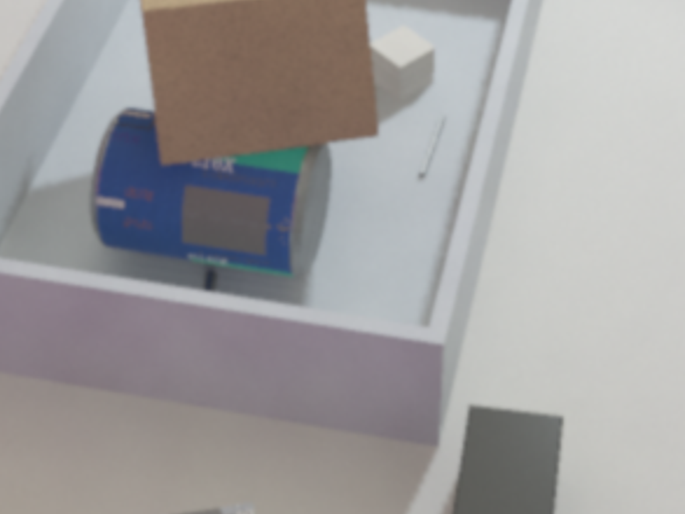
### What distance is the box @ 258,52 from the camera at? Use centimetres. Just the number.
84.7

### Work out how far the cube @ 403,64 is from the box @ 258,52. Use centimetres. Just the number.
15.9

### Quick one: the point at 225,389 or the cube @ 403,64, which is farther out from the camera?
cube @ 403,64

